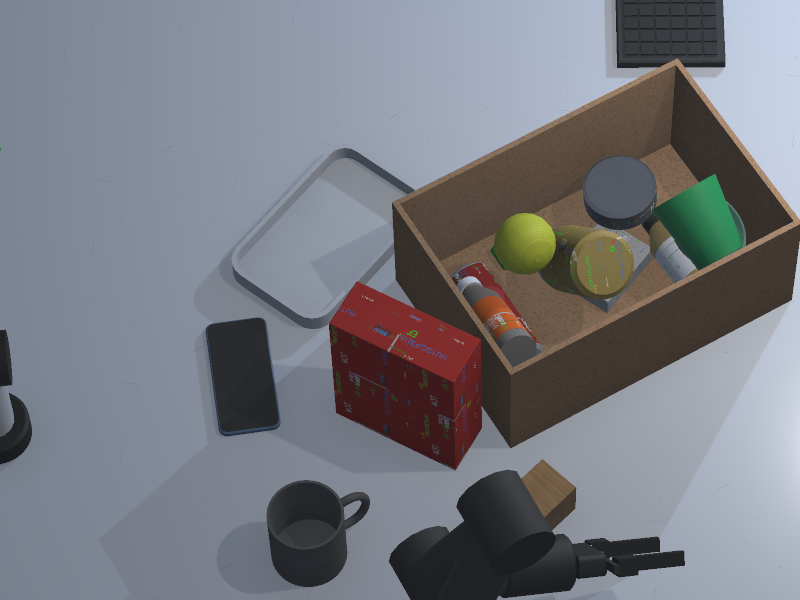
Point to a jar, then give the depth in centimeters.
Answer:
(589, 262), 408.8 centimeters

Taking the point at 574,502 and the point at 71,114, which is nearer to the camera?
the point at 574,502

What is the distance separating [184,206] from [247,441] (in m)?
0.327

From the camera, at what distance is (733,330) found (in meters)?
4.213

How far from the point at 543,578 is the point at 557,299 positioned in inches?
19.20

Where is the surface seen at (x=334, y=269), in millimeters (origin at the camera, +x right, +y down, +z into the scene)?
(-76, -36, 4265)

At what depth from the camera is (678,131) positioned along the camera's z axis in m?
4.296

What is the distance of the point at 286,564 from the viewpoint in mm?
4027

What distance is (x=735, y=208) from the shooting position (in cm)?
424.1

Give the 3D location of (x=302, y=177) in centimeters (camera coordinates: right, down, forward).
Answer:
(-11.5, -14.4, 430.6)

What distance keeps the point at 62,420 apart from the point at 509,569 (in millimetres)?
724

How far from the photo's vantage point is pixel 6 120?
4.386m

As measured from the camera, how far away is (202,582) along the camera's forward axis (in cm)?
406.7

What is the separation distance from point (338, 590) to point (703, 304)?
522 millimetres

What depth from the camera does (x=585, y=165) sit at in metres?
4.273

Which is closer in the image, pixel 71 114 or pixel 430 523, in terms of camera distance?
pixel 430 523

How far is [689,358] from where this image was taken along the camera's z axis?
4197mm

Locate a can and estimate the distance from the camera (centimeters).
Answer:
[619,192], 421.1 centimeters
